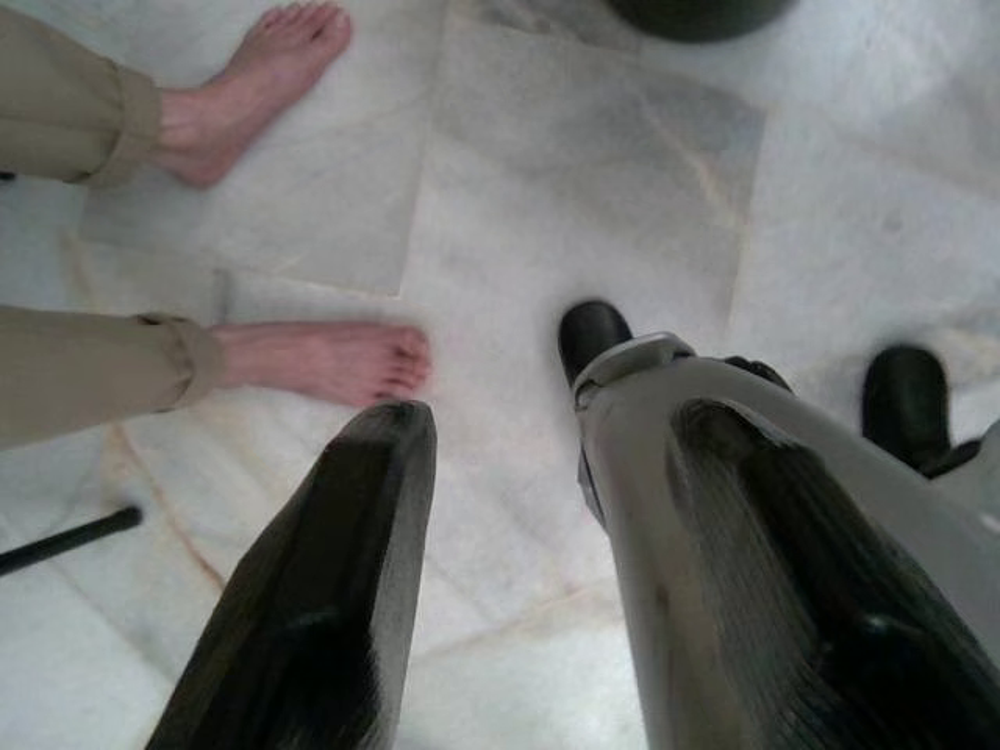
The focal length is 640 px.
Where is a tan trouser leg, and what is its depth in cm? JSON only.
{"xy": [78, 113], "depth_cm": 51.0}
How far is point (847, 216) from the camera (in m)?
0.606
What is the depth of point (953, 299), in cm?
59.9
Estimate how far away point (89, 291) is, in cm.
70.8
